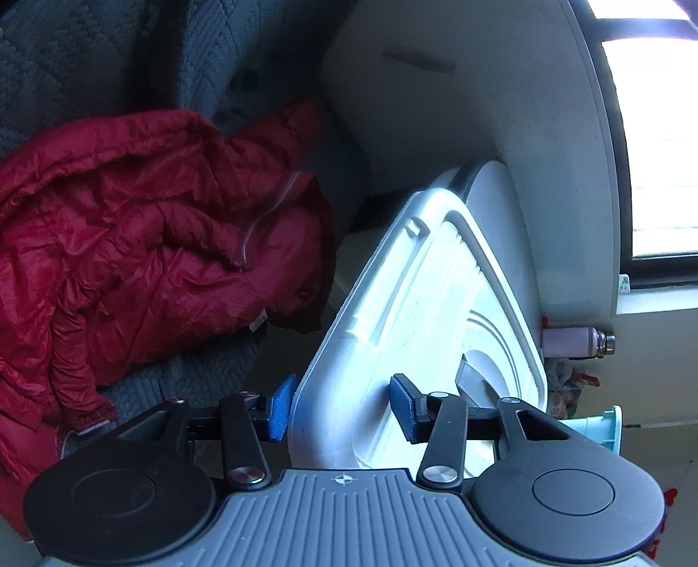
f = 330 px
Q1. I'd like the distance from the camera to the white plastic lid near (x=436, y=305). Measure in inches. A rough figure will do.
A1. 8 in

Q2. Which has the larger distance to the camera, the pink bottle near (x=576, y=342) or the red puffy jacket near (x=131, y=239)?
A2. The pink bottle

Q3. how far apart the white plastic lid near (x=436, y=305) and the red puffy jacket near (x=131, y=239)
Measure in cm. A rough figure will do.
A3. 27 cm

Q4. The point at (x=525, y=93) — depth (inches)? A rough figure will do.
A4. 17 in

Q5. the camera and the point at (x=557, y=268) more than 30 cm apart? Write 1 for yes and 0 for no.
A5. 1

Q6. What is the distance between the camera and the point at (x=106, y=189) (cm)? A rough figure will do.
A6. 22 cm

